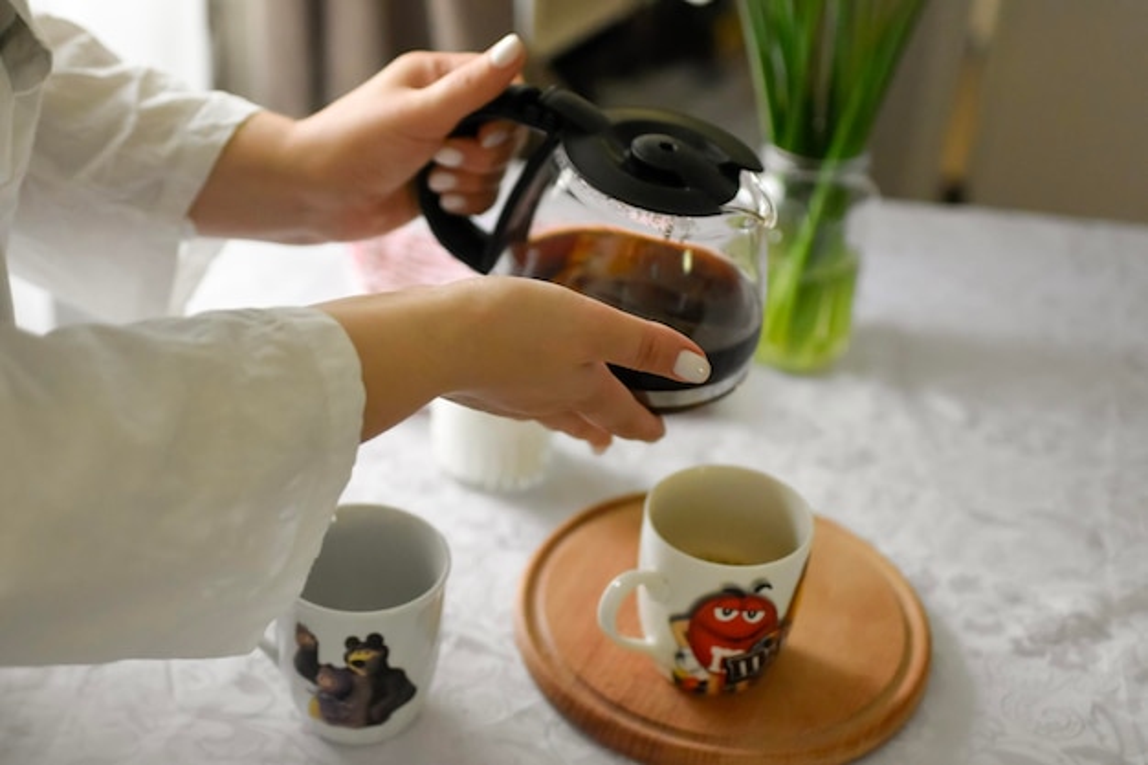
how far away is the glass coffee carafe at (631, 226) from the camera in this shot
Reply in plain English.
The distance between the camera and the glass coffee carafe at (631, 226) comes out to 997 mm.
Estimate depth: the white ceramic mug at (365, 624). Reply in plain English.
The camera sees the white ceramic mug at (365, 624) at a depth of 893 mm.
Find the distance between the glass vase at (813, 257) and the camera. Reply in plain English.
The camera sees the glass vase at (813, 257) at a depth of 1257 mm.
Depth of the spot at pixel (96, 74) from the viewer? Reply in plain English.
From the viewpoint of this photo, the spot at pixel (96, 74) is 1052 mm away.
